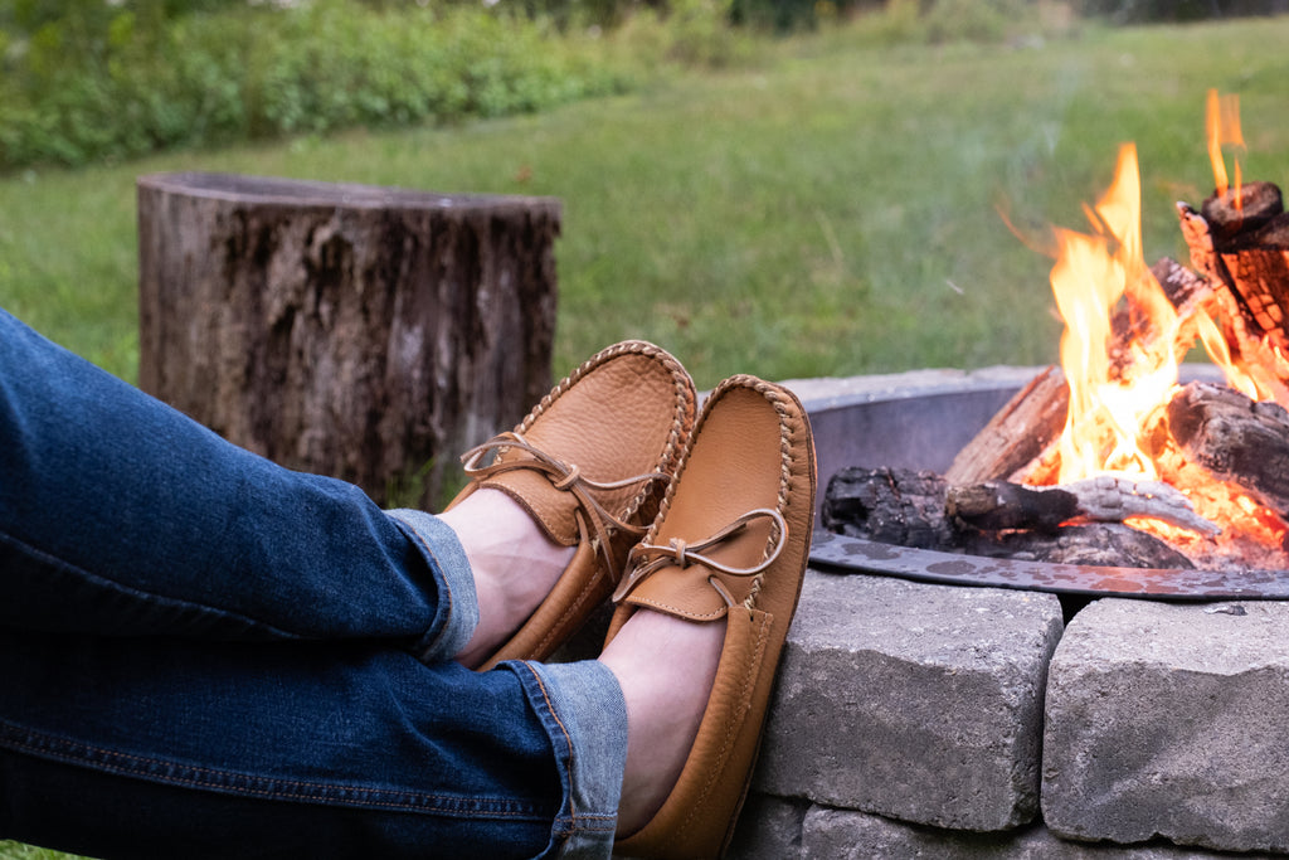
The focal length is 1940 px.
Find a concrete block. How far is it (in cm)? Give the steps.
Pixel: (913, 701)
Endpoints: (771, 707), (1041, 696)
Span in pixels = √((1041 - 771)² + (707 - 696)²) = 270 px
Actual span ≈ 17.1 cm
Distance = focal length × actual span / span in pixels = 1940 × 17.1 / 270 = 122.9 cm
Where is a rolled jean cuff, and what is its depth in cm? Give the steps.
Pixel: (446, 581)
Endpoints: (428, 514), (457, 654)
Span in pixels = √((457 - 428)² + (654 - 514)²) = 143 px
Actual span ≈ 9.1 cm
Distance = focal length × actual span / span in pixels = 1940 × 9.1 / 143 = 123.5 cm
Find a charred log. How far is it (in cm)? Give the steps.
Pixel: (992, 514)
Endpoints: (826, 505), (1214, 529)
Span in pixels = √((1214 - 826)² + (529 - 505)²) = 389 px
Actual span ≈ 29.1 cm
Distance = focal length × actual span / span in pixels = 1940 × 29.1 / 389 = 145.1 cm
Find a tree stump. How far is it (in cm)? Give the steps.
Pixel: (346, 320)
Endpoints: (142, 288), (548, 351)
Span in pixels = √((548 - 142)² + (351 - 288)²) = 411 px
Actual span ≈ 44.1 cm
Distance = focal length × actual span / span in pixels = 1940 × 44.1 / 411 = 208.2 cm
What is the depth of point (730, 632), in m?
1.258
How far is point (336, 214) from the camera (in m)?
2.001
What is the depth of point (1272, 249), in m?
1.468
